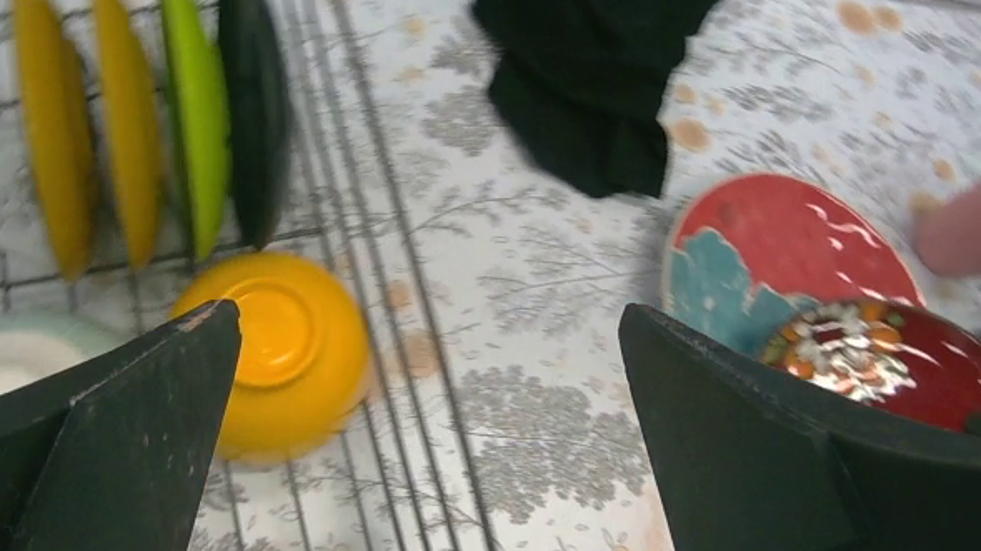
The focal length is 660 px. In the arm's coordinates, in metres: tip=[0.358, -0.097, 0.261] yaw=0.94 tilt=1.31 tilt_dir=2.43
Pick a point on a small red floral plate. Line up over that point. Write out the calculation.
Small red floral plate: at (898, 358)
Going straight down, the gripper lands at: (326, 428)
Offset right in the picture ≈ 0.340 m
Offset up in the picture ≈ 0.049 m
Picture right, in the arm's axes = (cos(yaw), sin(yaw)) = (cos(0.94), sin(0.94)) = (0.590, 0.808)
Picture up, in the arm's axes = (-sin(yaw), cos(yaw)) = (-0.808, 0.590)
Move = offset right × picture right + offset up × picture up = 0.340 × (0.590, 0.808) + 0.049 × (-0.808, 0.590) = (0.161, 0.304) m
New position = tip + move = (0.358, -0.097) + (0.161, 0.304) = (0.519, 0.207) m
Distance to move = √(0.161² + 0.304²) = 0.344 m
Lined up before moving (within 0.02 m)? 0.344 ≥ 0.02, so no
